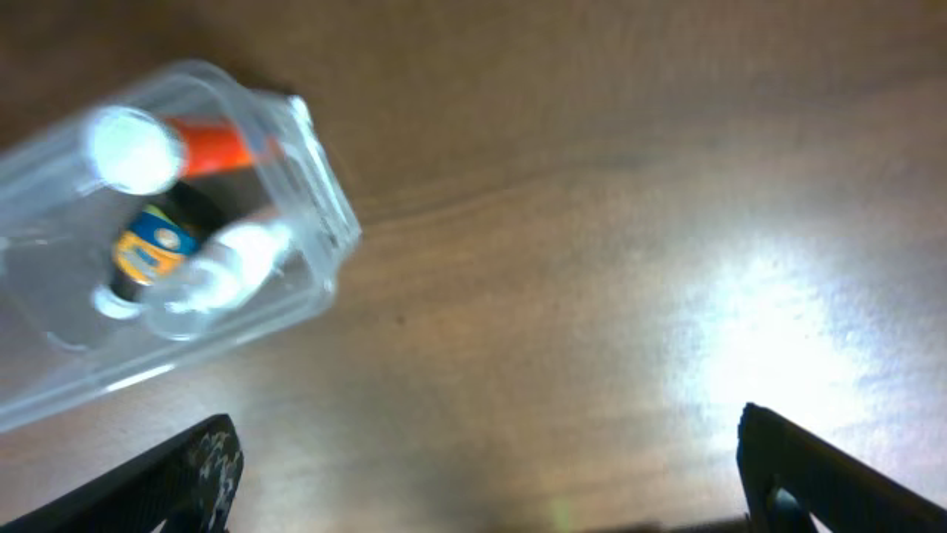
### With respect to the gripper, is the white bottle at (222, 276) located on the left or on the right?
Left.

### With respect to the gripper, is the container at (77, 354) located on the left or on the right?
Left.

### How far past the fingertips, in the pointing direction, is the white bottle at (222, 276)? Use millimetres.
Roughly 148 mm.

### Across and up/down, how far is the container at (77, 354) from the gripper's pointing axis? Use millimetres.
Left: 329 mm; down: 162 mm.

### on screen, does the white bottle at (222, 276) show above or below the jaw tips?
Above.

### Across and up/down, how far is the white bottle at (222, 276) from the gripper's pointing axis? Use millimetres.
Left: 127 mm; down: 36 mm.

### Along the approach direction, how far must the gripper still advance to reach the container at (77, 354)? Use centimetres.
Roughly 25.6 cm.

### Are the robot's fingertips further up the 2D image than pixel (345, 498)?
Yes.

